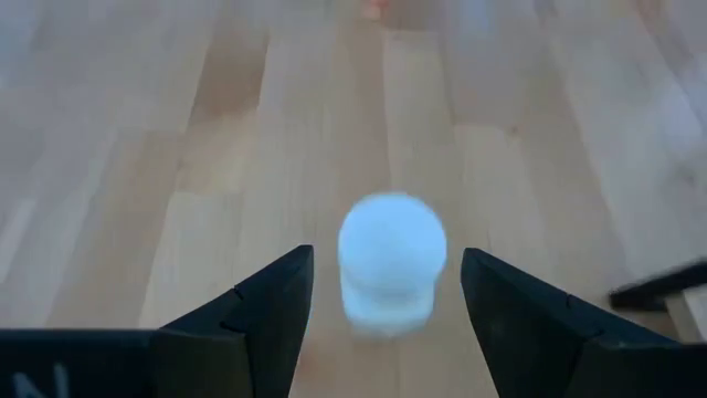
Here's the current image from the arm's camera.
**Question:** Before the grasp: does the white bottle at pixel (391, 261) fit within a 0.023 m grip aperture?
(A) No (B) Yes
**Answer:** (A) No

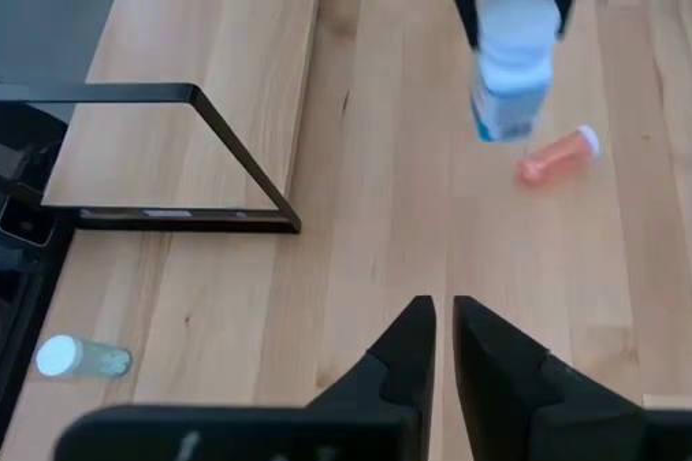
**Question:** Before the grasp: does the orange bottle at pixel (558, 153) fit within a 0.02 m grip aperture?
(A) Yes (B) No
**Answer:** (B) No

